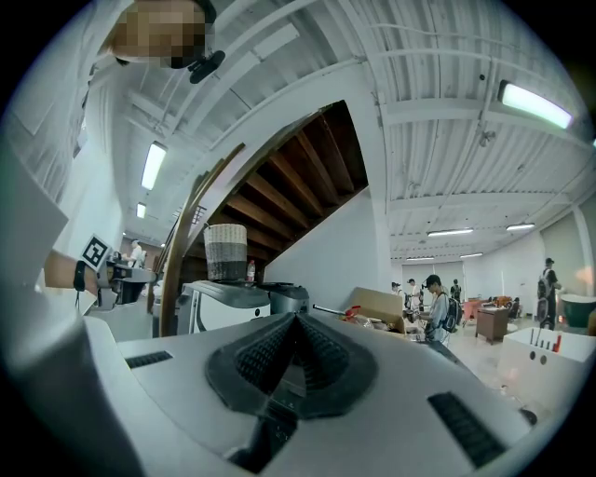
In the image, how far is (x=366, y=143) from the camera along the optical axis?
3.530 ft

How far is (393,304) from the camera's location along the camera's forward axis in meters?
1.314

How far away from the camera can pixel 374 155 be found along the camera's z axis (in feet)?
3.870

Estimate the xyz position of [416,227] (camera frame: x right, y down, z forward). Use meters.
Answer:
(3.129, -0.386, 3.024)

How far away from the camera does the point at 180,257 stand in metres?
1.317

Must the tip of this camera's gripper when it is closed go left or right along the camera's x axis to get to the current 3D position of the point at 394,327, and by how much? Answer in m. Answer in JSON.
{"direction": "right", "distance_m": 0.957}

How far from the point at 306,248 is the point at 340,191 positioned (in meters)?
0.957

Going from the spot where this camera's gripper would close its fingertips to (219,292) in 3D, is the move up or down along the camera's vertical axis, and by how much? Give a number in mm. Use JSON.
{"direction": "down", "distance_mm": 265}

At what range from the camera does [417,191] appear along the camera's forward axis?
1.849 m

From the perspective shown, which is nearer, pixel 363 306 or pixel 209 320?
pixel 209 320

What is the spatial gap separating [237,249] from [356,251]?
1433mm

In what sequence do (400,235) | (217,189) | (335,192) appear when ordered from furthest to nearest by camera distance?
(400,235) → (335,192) → (217,189)

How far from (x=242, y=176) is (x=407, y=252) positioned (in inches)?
219.83

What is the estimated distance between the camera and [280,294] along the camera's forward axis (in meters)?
1.423

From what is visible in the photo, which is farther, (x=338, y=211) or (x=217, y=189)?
(x=338, y=211)

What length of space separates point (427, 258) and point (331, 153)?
5584 mm

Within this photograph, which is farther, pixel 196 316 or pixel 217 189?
pixel 217 189

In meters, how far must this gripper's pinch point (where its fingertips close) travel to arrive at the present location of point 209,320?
0.924

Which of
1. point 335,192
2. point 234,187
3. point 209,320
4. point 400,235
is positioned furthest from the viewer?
point 400,235

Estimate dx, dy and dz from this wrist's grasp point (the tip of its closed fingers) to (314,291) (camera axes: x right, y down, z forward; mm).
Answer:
(235, 624, 1766)

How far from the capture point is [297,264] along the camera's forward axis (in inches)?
81.87

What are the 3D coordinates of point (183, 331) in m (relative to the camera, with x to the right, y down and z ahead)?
(-0.845, 0.659, 0.759)

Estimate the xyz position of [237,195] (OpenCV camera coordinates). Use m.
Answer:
(-0.587, -0.455, 1.248)

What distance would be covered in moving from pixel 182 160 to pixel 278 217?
1669mm

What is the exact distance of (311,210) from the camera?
184.7 centimetres

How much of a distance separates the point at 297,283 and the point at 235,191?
147.7 centimetres

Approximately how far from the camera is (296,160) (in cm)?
122.8
